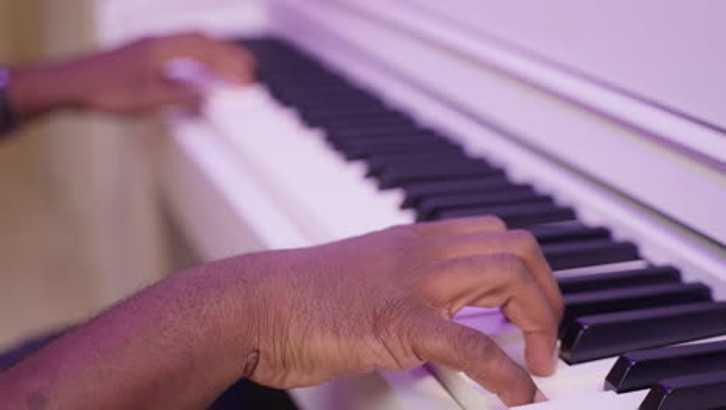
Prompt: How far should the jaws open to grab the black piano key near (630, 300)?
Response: 1.1 cm

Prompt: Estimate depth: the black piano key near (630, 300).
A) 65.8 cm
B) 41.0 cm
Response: A

